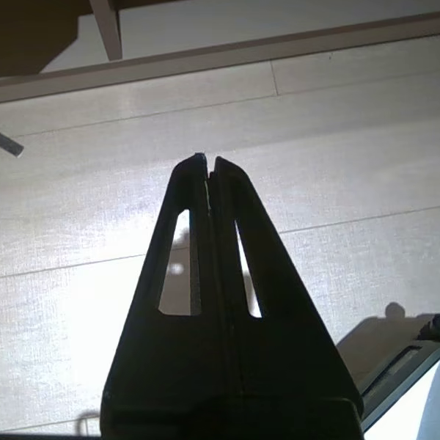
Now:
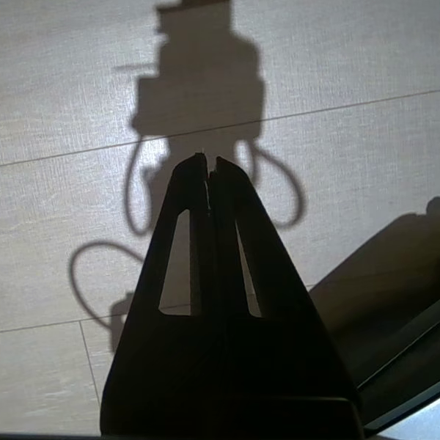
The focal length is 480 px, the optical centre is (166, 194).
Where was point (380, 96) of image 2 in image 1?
[333, 220]
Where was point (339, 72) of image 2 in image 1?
[300, 203]
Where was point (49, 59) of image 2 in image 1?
[81, 190]
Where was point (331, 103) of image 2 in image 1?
[296, 225]
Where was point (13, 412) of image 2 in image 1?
out of view
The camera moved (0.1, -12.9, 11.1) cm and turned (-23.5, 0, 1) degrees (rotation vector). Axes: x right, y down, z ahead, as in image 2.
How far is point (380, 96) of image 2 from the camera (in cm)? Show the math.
Same point in image 1: (333, 220)
Lens distortion: small
Without the rotation = (333, 220) rotated by (23.5, 0, -1) degrees = (343, 12)
Shift in y = 12 − 96 = -84 px
Pixels from centre = 12 − 194 = -182 px
Depth = (focal length × move down − pixels from centre × move ahead) ÷ shift = (480 × (-12.9) − (-182) × 11.1) ÷ (-84) = (-6192 − (-2020.2)) ÷ (-84) = -4171.8 ÷ (-84) = 49.7 cm
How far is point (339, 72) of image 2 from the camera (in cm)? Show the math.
Same point in image 1: (300, 203)
Lens distortion: small
Without the rotation = (300, 203) rotated by (23.5, 0, -1) degrees = (309, -7)
Shift in y = -7 − 72 = -79 px
Pixels from centre = -7 − 194 = -201 px
Depth = (focal length × move down − pixels from centre × move ahead) ÷ shift = (480 × (-12.9) − (-201) × 11.1) ÷ (-79) = (-6192 − (-2231.1)) ÷ (-79) = -3960.9 ÷ (-79) = 50.1 cm
